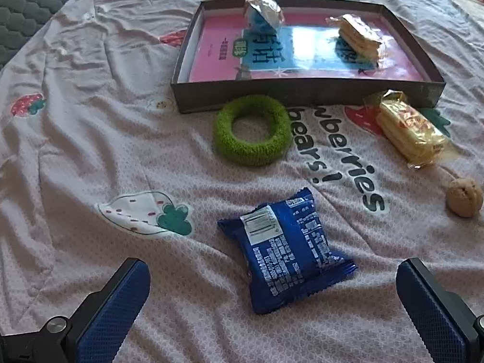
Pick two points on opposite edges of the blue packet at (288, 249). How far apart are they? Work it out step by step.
Real size ≈ 6.6 cm
Edge pixels: (270, 204), (308, 295)
Size in pixels = √((308 − 270)² + (295 − 204)²) = 99 px
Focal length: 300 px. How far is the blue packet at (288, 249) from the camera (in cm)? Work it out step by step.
Depth = focal length × real size ÷ size in pixels = 300 × 6.6 ÷ 99 = 20.0 cm
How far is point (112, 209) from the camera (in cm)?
20.6
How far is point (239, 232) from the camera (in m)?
0.192
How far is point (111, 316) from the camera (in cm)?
7.6
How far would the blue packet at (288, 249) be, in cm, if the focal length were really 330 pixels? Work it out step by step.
Depth = focal length × real size ÷ size in pixels = 330 × 6.6 ÷ 99 = 22.0 cm
